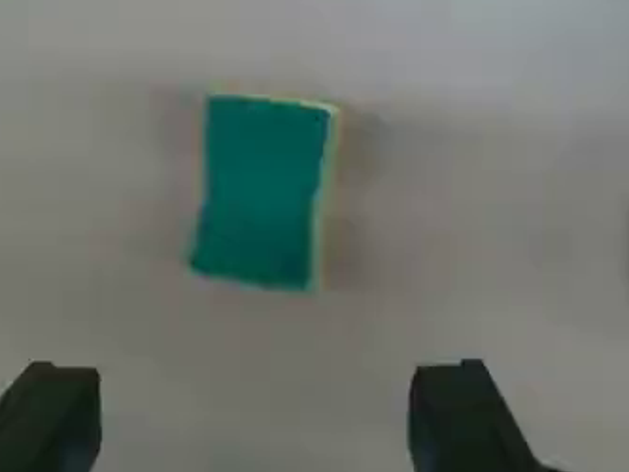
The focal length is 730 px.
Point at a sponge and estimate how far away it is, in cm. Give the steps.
Position in the image: (269, 148)
Edge pixels: (254, 284), (273, 98)
Span in the image = sqrt((273 - 254)^2 + (284 - 98)^2) = 187 px
Real span: about 10.1 cm
Depth = focal length * real span / span in the image = 730 * 10.1 / 187 = 39.4 cm
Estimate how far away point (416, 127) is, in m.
0.398
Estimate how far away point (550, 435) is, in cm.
42.0
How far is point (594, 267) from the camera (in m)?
0.400
